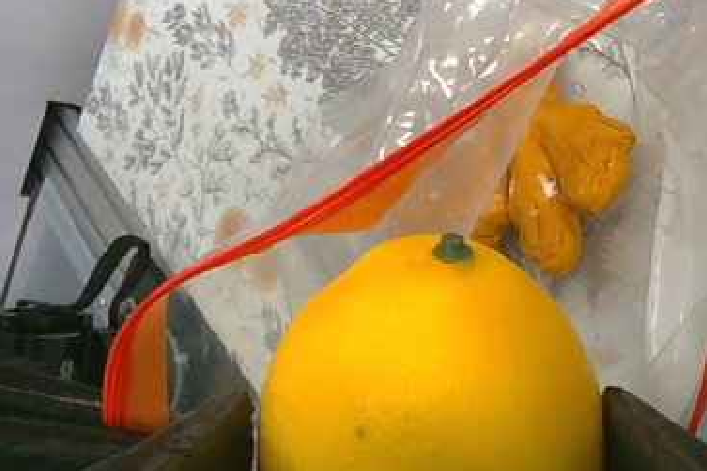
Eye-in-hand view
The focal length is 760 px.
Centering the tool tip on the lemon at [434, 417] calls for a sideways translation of 0.002 metres to the right.
